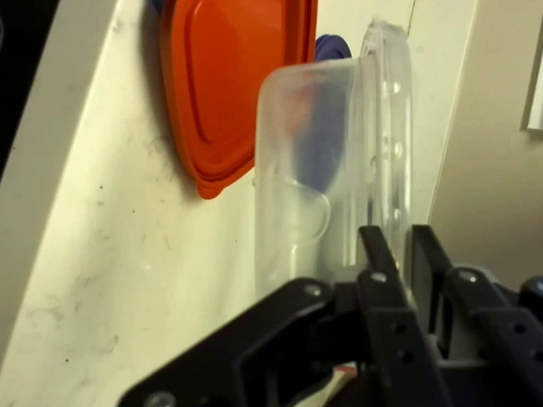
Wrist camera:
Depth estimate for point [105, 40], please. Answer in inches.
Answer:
Roughly 9.8 in
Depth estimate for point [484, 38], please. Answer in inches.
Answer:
Roughly 29.9 in
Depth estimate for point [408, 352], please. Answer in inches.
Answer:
Roughly 3.5 in
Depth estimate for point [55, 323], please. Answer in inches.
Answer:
Roughly 9.8 in
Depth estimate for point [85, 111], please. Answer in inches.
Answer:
Roughly 9.6 in
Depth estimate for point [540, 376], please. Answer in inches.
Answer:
Roughly 3.1 in
